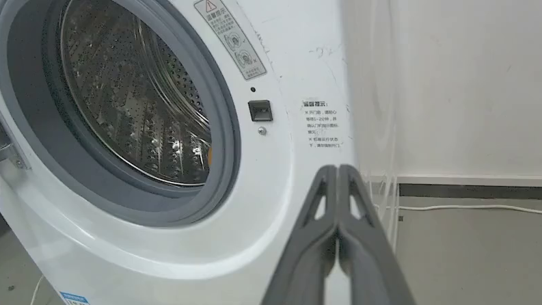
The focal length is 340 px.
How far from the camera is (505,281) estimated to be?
59.7 cm

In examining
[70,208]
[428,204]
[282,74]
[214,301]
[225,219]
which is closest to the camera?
[282,74]

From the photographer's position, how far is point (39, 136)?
1.668 ft

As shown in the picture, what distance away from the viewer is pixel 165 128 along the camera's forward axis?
0.739 metres

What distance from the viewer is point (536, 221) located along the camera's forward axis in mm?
694

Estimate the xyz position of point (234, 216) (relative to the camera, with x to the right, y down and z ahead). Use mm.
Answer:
(-44, 80, 432)

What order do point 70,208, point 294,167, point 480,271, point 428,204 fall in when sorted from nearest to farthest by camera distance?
1. point 294,167
2. point 70,208
3. point 480,271
4. point 428,204

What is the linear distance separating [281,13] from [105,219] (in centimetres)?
42.9

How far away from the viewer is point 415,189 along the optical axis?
0.873 m

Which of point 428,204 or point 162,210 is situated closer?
point 162,210

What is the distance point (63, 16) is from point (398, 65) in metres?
0.618

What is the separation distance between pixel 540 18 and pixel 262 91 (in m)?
0.636

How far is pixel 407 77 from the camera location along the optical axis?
2.445 ft

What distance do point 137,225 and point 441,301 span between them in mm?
562

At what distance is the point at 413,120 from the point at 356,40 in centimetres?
58.3

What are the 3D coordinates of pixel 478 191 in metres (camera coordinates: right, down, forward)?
(0.538, 0.103, 0.797)

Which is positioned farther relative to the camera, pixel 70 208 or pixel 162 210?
pixel 70 208

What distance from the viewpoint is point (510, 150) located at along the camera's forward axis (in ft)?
2.364

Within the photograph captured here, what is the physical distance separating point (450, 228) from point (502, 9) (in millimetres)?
502

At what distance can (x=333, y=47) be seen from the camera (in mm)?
264

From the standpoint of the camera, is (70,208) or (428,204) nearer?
(70,208)

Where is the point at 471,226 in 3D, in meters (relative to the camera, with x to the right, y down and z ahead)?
(0.485, 0.180, 0.743)

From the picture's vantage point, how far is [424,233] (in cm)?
76.9
